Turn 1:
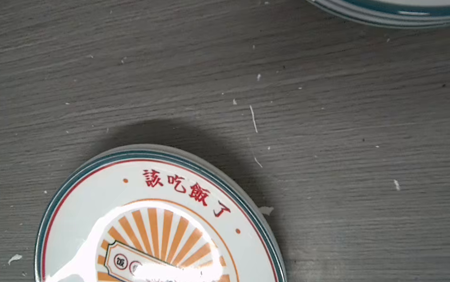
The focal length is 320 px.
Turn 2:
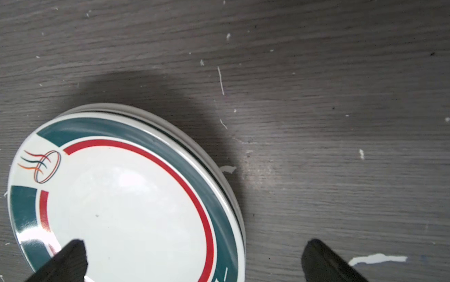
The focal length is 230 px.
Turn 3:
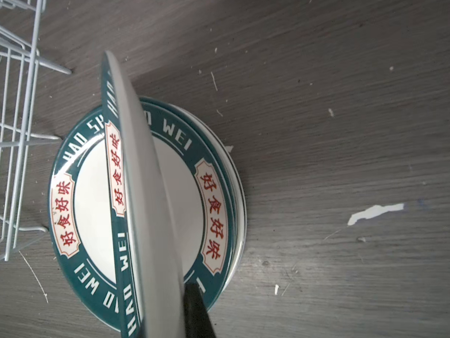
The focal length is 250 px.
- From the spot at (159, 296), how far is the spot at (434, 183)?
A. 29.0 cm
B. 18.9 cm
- B
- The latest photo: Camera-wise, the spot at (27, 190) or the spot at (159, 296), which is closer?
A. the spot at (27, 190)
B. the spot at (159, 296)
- B
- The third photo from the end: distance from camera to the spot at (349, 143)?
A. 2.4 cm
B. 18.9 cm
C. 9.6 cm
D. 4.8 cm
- B
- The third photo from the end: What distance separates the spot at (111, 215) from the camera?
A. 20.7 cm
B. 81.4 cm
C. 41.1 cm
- A
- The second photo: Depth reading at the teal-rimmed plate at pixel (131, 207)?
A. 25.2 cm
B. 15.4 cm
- B
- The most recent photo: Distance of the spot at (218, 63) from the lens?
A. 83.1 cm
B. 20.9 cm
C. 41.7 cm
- B
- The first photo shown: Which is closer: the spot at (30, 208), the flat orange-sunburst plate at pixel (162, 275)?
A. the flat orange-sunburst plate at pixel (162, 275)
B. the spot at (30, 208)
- A
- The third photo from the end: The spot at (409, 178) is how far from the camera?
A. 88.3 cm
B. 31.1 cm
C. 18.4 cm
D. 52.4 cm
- C
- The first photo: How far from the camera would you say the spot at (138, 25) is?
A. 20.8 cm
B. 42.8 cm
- A
